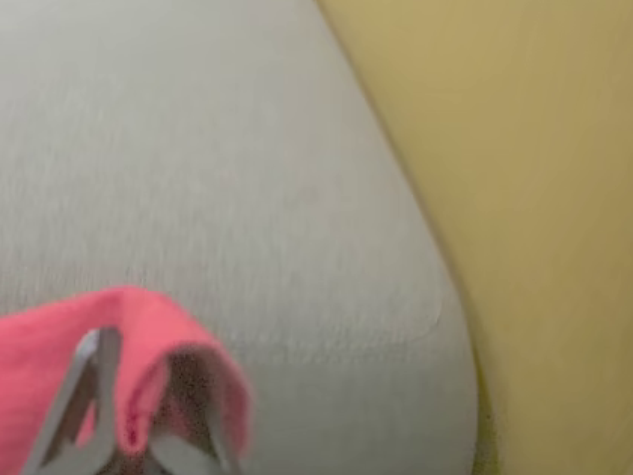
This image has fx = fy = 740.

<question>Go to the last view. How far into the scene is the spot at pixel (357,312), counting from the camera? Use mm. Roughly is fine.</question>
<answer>384 millimetres.</answer>
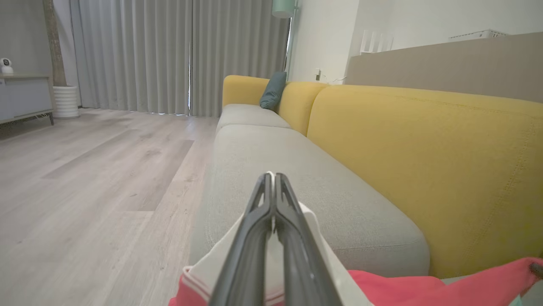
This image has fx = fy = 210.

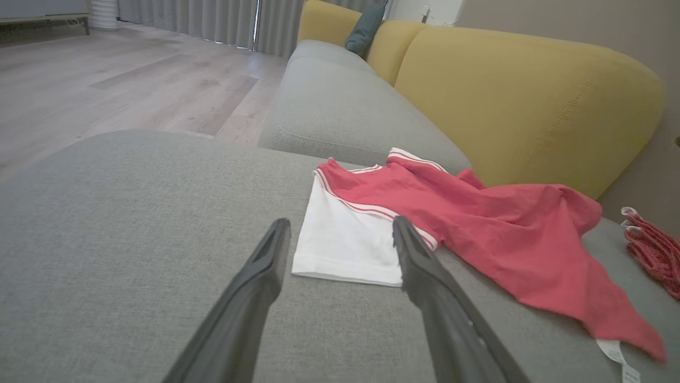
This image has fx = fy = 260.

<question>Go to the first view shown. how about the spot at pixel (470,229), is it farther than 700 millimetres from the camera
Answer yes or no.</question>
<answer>No.</answer>
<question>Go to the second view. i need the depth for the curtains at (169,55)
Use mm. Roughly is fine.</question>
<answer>2980 millimetres.</answer>
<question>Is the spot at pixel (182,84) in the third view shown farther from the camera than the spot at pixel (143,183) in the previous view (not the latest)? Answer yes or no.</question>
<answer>Yes.</answer>
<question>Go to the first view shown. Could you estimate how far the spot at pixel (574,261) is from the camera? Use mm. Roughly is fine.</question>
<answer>383 millimetres.</answer>
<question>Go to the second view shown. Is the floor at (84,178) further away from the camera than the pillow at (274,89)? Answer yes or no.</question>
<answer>No.</answer>
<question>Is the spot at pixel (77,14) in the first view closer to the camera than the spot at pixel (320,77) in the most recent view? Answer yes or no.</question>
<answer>Yes.</answer>
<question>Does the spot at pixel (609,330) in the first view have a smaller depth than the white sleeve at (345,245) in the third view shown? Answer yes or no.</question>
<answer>No.</answer>
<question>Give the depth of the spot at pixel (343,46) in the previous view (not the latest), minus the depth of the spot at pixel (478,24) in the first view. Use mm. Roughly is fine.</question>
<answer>1085 millimetres.</answer>
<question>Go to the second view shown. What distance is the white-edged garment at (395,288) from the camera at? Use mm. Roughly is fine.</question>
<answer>236 millimetres.</answer>
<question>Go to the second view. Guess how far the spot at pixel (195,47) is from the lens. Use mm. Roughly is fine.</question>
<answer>3014 millimetres.</answer>
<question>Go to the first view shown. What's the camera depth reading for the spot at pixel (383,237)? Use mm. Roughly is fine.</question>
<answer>443 millimetres.</answer>
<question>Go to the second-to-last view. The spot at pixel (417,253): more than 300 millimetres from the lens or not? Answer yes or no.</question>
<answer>Yes.</answer>
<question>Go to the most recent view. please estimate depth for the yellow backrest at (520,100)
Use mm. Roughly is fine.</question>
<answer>627 millimetres.</answer>
